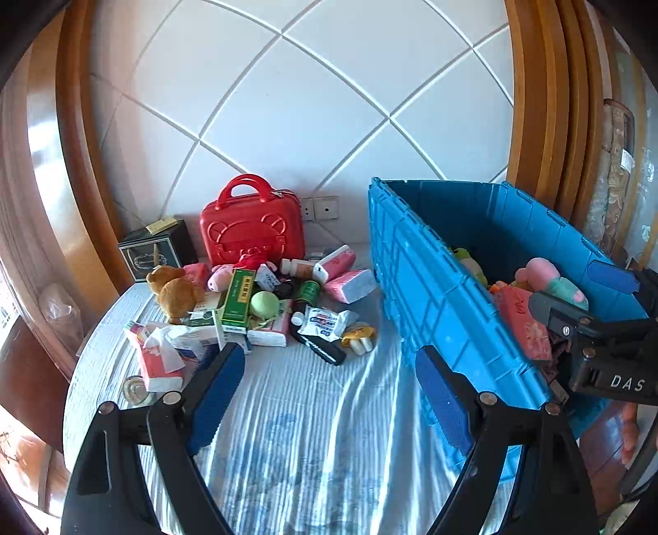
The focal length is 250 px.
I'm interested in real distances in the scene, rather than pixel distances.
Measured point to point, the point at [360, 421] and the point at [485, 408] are 15.8 inches apart.
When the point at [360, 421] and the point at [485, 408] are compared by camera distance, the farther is the point at [360, 421].
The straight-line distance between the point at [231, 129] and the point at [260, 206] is 10.7 inches.
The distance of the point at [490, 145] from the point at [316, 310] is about 29.9 inches.
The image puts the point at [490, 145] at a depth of 24.5 inches.
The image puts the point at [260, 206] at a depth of 24.8 inches.
